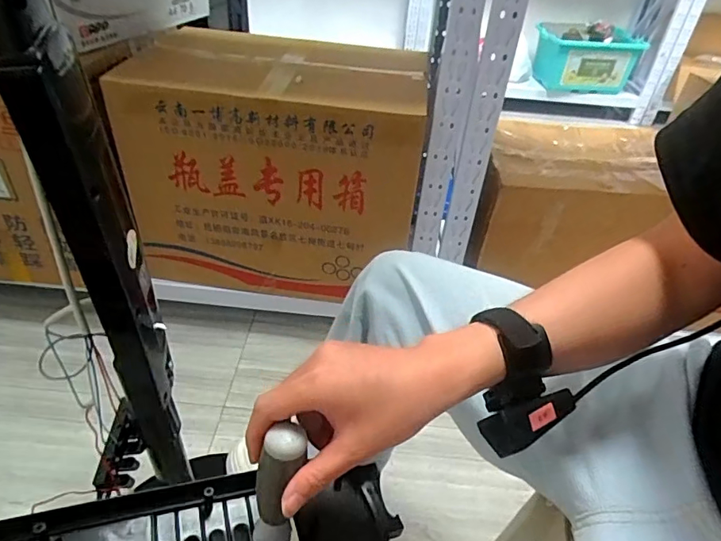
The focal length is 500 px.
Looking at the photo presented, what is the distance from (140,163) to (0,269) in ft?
1.60

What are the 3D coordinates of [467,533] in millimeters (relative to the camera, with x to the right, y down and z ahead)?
(195, 479, 903)

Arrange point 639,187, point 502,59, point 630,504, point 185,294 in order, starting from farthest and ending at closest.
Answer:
point 185,294, point 639,187, point 502,59, point 630,504

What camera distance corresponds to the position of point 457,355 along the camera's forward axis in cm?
33.5

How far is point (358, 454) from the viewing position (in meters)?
0.31

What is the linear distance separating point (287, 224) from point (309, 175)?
0.442 feet

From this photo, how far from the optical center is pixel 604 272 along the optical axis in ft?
1.23

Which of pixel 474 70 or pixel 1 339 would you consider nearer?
pixel 474 70

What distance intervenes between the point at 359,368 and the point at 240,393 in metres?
0.87

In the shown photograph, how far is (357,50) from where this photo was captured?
1.11 m

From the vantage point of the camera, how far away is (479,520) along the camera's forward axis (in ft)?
3.04

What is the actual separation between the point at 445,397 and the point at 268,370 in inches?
35.33

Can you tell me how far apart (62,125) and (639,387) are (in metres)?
0.50

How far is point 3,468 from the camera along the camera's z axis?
0.94 m

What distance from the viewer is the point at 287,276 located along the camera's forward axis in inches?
44.76

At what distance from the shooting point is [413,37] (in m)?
2.51

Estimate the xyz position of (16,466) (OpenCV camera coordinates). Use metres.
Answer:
(-0.664, 0.377, 0.954)

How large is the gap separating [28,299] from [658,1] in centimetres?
282.1

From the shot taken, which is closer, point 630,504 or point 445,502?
point 630,504

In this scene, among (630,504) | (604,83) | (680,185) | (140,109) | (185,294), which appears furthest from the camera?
(604,83)

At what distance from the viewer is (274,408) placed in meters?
0.31

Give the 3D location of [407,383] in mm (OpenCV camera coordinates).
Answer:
(30, 73, 319)

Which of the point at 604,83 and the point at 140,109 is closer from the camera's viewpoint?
the point at 140,109
